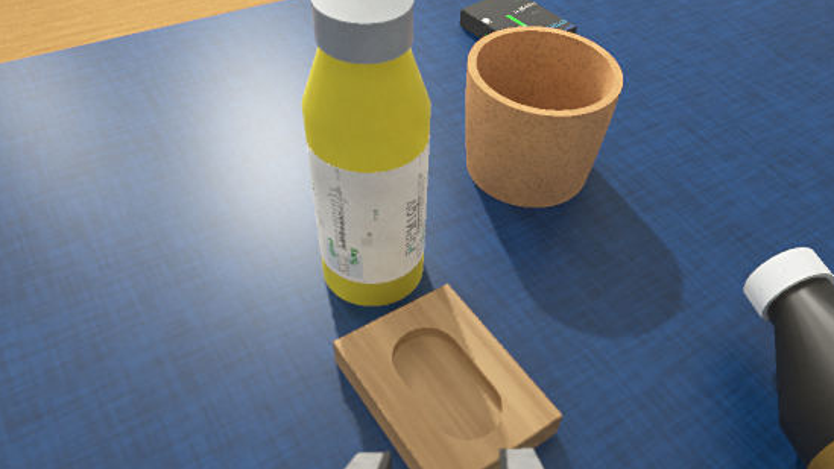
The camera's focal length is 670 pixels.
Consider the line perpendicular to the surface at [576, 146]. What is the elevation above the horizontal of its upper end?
Around 3 degrees
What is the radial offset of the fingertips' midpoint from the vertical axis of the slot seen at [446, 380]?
Around 71 mm
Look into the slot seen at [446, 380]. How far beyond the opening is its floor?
Around 6 mm
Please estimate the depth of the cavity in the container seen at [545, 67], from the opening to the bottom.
Around 54 mm
